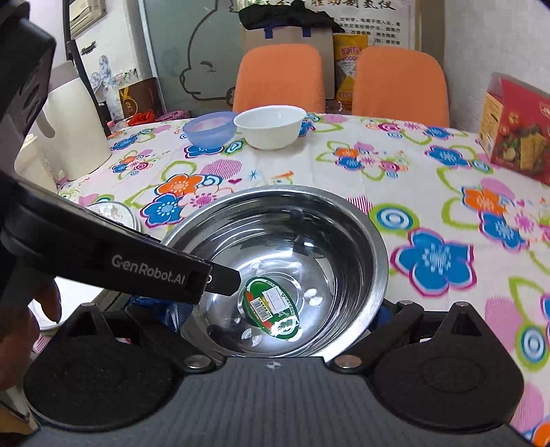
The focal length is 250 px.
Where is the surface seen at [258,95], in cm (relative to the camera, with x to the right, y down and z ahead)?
(-6.5, -49.7, 90.1)

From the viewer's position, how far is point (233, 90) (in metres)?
1.45

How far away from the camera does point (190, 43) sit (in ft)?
4.17

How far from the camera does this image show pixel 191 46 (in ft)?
4.21

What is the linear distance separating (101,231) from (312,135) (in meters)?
0.41

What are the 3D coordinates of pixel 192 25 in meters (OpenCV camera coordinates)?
(-0.513, -1.235, 1.181)

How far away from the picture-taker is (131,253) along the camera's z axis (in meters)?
0.07

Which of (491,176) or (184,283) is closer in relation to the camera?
(184,283)

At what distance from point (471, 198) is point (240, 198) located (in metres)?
0.29

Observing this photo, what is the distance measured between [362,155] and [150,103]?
1656 millimetres

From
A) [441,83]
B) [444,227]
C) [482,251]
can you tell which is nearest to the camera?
[482,251]

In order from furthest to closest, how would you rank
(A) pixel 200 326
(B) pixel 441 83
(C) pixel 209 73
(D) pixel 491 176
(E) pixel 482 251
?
(C) pixel 209 73 > (B) pixel 441 83 > (D) pixel 491 176 > (E) pixel 482 251 > (A) pixel 200 326

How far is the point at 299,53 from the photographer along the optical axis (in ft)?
2.58

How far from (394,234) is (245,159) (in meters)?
0.24

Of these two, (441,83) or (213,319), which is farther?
(441,83)

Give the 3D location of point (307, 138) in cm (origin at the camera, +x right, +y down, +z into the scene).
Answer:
(5.4, -14.6, 41.6)

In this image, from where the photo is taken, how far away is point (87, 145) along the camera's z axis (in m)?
0.42

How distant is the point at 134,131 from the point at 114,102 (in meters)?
1.62

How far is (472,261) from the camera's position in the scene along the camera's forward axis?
0.632 feet

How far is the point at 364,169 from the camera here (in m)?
0.33

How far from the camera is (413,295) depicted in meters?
0.18

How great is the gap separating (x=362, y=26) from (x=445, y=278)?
4.404ft

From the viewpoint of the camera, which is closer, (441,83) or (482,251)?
(482,251)
